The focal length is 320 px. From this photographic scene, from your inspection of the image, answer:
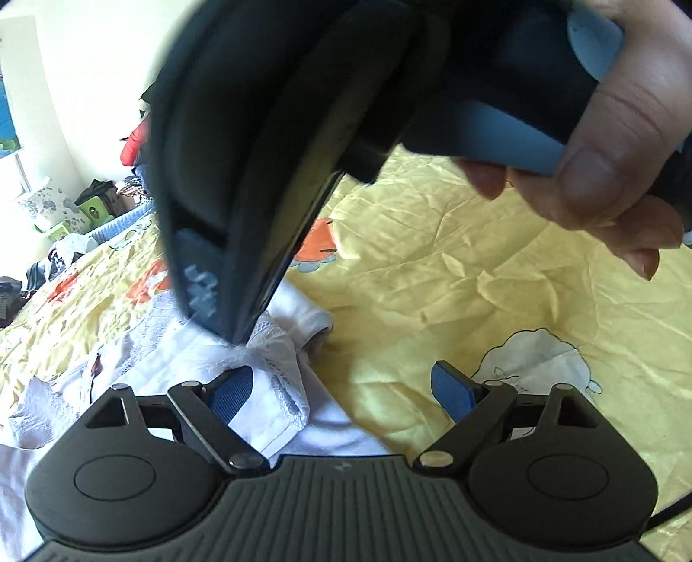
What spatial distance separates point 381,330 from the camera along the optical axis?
0.197m

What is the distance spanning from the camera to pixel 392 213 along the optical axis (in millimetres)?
320

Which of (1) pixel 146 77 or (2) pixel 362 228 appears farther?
(1) pixel 146 77

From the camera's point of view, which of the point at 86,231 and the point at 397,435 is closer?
the point at 397,435

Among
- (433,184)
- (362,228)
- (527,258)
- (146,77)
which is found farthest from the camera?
(146,77)

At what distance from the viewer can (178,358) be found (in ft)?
0.713

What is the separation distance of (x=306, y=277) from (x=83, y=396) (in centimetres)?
23.0

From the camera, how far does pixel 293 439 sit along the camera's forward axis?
146mm

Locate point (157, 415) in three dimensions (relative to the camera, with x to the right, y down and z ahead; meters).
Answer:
(-0.059, 0.041, 0.086)

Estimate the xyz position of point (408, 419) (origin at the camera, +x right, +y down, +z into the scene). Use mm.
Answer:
(32, 64, 145)

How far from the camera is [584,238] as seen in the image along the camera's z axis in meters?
0.213

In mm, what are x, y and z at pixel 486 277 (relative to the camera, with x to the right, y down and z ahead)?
(101, -7, 210)

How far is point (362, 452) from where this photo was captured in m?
0.133

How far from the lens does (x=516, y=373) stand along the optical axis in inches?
5.80

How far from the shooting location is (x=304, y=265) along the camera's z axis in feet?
0.936

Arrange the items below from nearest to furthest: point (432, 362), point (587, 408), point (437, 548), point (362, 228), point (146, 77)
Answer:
point (437, 548) → point (587, 408) → point (432, 362) → point (362, 228) → point (146, 77)

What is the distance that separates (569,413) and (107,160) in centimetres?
288.3

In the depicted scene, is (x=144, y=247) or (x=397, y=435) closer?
(x=397, y=435)

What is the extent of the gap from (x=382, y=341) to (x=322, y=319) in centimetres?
3.8

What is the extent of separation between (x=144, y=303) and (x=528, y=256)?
371 millimetres

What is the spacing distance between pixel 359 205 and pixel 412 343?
211mm

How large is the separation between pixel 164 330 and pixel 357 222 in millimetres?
212

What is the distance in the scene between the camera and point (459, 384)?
4.51 inches
